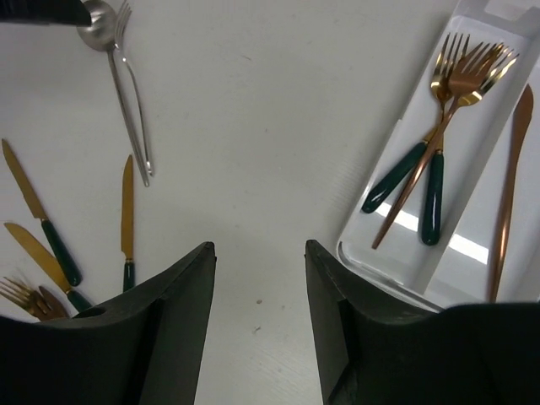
From the camera's point of view, which way should the gripper move to reach the copper fork seen at 473,78, left or right?
Right

Turning the picture a quarter turn counterclockwise, is the gold knife seen at 126,238 then above or below the copper fork seen at 473,78?
Below

If a marble started at the gold knife seen at 126,238 and rolled straight toward the left edge of the photo, would it cross the photo's centre line?
No

